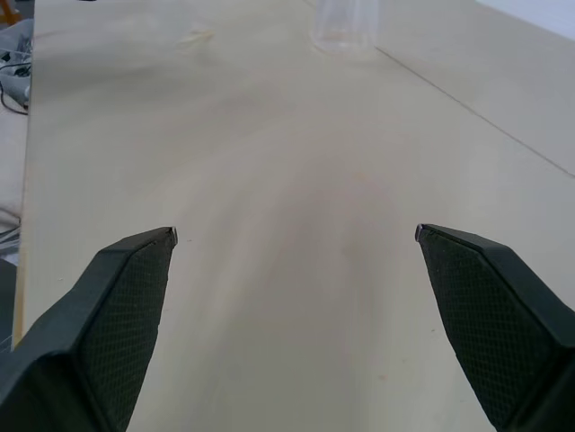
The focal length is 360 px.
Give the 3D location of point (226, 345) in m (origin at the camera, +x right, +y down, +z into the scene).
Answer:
(-0.025, 0.058, 0.160)

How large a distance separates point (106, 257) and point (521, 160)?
1.076ft

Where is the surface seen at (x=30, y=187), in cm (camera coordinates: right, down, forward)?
(-16.6, -1.8, 23.0)

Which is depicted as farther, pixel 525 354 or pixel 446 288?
pixel 446 288

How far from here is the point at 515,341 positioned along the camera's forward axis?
0.063 metres

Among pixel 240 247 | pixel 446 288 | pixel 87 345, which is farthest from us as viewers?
pixel 240 247

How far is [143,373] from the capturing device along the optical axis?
0.076 meters

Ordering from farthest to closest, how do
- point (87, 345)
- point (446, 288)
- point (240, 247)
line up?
point (240, 247) > point (446, 288) > point (87, 345)

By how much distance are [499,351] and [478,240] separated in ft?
0.079

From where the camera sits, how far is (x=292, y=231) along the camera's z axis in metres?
0.212

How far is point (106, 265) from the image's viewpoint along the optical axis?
6.9 centimetres

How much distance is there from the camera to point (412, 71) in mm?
385

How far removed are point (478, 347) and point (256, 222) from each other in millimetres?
156

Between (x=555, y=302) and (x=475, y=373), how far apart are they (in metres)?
0.023

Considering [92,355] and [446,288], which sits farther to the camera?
[446,288]

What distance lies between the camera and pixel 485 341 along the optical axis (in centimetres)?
7.1

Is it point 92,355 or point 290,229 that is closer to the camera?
point 92,355

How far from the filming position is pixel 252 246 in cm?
20.4

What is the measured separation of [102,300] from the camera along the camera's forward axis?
6.2 centimetres

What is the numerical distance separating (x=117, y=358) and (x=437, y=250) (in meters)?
0.078

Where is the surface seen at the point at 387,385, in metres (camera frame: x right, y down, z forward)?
(0.043, 0.070, 0.146)

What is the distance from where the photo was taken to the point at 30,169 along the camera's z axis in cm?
24.3

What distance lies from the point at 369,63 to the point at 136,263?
37.9 cm
